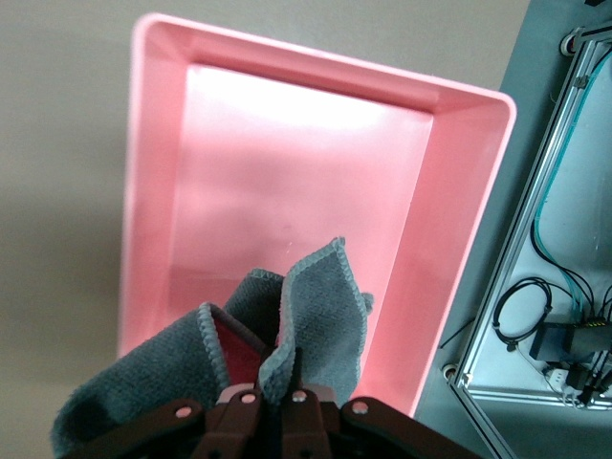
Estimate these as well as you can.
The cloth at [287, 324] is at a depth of 0.141 m.
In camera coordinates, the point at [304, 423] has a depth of 0.100 m.
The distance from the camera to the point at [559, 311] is 1.245 m.
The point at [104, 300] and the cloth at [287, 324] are 0.292 m apart.
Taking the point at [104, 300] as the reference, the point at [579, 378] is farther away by 0.968 m.
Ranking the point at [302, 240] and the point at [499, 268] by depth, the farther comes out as the point at [499, 268].
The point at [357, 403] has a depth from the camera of 0.110 m.
